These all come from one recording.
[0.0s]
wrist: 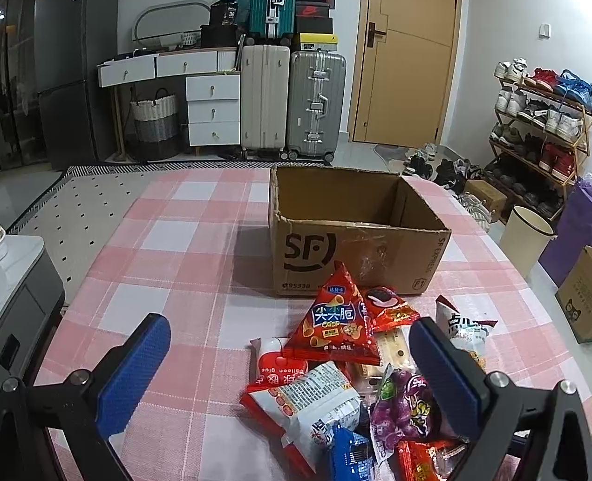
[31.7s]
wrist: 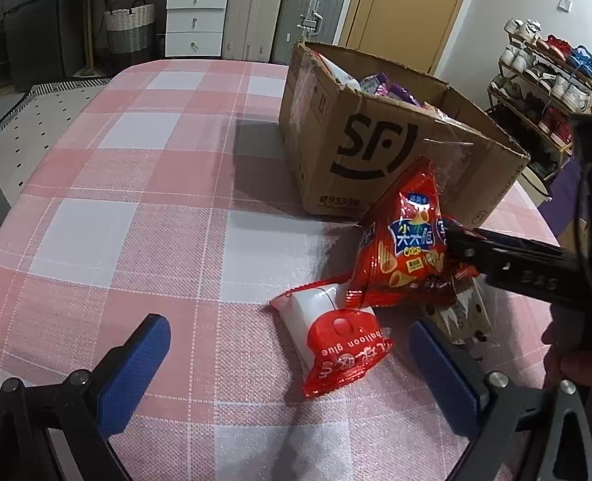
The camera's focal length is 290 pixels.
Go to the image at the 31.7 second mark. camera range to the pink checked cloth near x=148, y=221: 193 millimetres
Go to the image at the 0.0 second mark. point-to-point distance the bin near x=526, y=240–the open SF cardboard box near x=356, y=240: 1184 millimetres
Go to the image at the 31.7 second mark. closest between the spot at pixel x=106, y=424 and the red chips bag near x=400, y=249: The spot at pixel x=106, y=424
